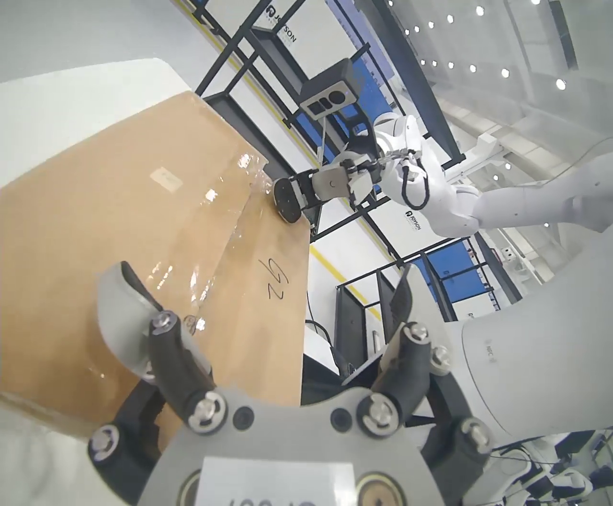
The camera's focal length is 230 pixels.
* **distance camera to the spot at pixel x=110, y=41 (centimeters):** 122
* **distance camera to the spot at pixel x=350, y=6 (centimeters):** 194
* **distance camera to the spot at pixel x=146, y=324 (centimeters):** 8
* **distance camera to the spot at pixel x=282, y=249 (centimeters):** 27
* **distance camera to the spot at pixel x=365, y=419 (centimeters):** 5
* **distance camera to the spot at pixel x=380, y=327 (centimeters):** 217
